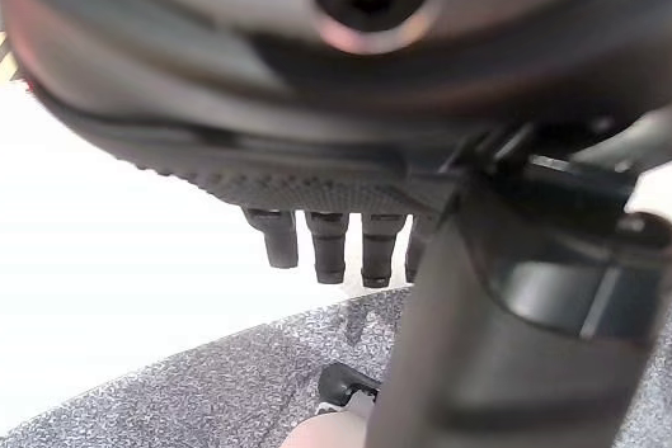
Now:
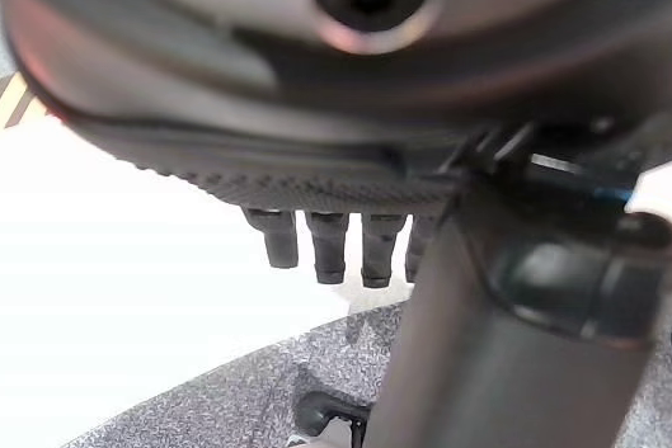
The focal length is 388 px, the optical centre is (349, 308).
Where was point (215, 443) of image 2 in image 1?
[234, 405]
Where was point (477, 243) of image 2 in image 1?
on the gripper
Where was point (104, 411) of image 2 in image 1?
[126, 363]
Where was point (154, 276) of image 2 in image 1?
[188, 233]
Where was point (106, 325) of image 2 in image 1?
[135, 277]
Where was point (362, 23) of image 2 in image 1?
on the gripper
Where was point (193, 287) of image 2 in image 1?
[226, 248]
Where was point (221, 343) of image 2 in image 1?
[249, 306]
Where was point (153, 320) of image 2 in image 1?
[182, 277]
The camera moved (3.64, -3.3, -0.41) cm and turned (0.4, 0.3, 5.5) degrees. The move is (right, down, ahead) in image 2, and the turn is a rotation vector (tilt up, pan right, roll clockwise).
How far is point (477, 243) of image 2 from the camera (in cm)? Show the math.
Same point in image 1: it moves with the camera, so can't triangulate
Depth by eye ≈ 5.3 cm
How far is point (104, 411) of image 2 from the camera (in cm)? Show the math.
Same point in image 1: (126, 363)
Lens distortion: small
With the camera's turn undone = (126, 363) rotated by (-0.4, -0.3, -5.5) degrees = (129, 387)
Disparity in x = 129 - 104 = 25 px
Pixels from centre = 129 - 349 = -220 px
Depth = (focal length * move right - pixels from centre * move ahead) / disparity = (388 * 3.64 - (-220) * (-0.41)) / 25 = (1412.32 - 90.2) / 25 = 1322.12 / 25 = 52.9 cm
